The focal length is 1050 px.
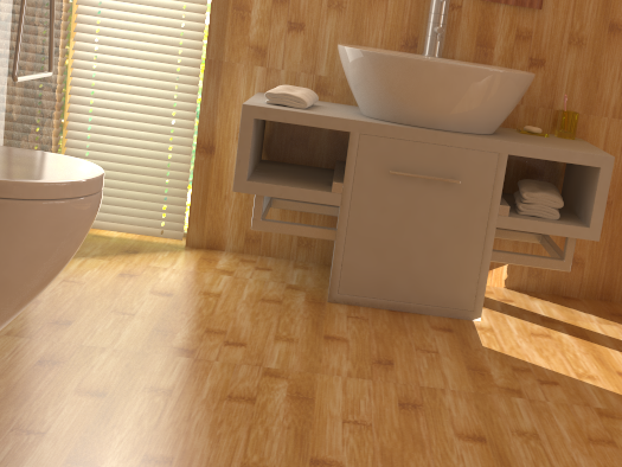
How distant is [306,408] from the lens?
2.37 metres

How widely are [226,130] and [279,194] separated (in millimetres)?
558

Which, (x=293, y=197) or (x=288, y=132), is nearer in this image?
(x=293, y=197)

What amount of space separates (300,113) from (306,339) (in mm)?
705

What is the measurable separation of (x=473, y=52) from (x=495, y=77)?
49cm

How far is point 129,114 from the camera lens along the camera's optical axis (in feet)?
12.1

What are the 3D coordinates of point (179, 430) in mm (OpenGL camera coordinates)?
(-265, -402, -2174)

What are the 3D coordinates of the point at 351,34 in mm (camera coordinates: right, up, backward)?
(138, 675, -3586)

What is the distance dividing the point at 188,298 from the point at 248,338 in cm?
37

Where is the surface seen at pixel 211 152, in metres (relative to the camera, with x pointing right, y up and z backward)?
(-0.34, 0.28, -3.69)

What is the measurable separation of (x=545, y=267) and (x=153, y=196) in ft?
4.57

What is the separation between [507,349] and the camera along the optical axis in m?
3.00

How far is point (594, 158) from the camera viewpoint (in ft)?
10.3

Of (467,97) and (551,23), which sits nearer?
(467,97)

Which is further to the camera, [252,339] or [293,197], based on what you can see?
[293,197]

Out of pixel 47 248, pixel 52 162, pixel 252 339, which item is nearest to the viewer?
pixel 47 248

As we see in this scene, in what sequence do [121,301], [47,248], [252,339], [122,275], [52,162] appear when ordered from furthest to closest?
[122,275]
[121,301]
[252,339]
[52,162]
[47,248]

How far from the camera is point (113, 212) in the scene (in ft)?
12.3

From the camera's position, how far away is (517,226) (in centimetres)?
319

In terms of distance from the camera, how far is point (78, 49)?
3634 millimetres

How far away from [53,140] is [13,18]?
645 millimetres

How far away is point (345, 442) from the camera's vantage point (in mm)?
2206

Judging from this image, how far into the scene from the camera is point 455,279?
3.23 m
